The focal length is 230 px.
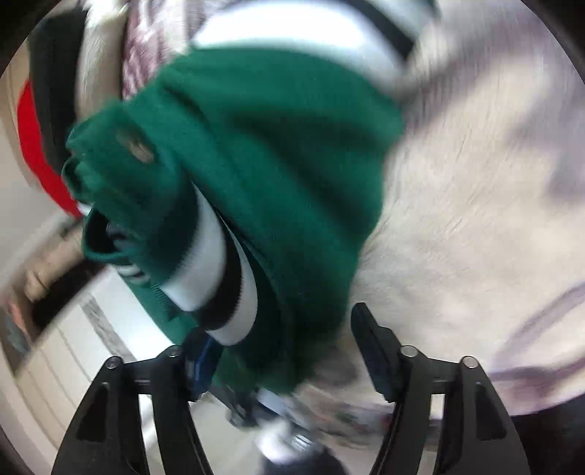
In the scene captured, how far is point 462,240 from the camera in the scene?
70mm

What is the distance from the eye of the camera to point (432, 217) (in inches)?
2.93

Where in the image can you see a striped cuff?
(219, 270)

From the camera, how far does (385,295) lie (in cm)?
11.1

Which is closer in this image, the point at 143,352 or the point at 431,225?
the point at 431,225

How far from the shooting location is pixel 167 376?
59mm

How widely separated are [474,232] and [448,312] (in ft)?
0.153

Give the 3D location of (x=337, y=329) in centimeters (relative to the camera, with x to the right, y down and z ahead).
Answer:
(2.9, 4.8, 12.7)

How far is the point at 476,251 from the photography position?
67mm

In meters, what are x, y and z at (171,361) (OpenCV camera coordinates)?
(-0.043, 0.042, 0.067)

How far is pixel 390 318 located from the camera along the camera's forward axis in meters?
0.117

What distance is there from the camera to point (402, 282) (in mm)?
100

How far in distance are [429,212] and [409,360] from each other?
5.6 centimetres

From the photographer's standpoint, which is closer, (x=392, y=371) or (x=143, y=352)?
(x=392, y=371)

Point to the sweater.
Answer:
(256, 164)

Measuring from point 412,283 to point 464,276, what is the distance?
2.7 centimetres

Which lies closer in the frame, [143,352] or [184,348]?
[184,348]

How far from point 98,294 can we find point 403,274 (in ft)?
7.178

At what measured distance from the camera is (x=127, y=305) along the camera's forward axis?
150.2 centimetres
